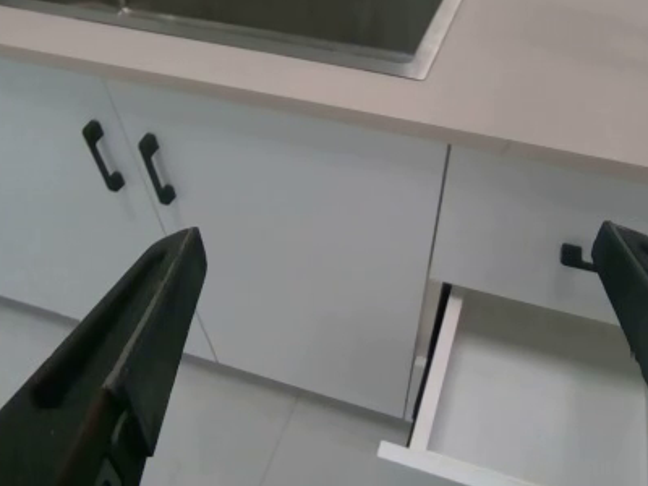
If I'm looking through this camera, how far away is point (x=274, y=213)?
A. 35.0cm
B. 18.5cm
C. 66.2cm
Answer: C. 66.2cm
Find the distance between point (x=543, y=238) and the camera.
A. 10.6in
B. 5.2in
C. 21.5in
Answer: C. 21.5in
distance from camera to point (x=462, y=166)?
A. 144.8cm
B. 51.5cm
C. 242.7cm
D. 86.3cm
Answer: B. 51.5cm
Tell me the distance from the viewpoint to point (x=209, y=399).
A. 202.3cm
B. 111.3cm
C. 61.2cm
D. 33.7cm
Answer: B. 111.3cm
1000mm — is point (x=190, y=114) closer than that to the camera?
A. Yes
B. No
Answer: A. Yes
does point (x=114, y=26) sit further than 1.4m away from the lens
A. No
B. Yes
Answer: A. No
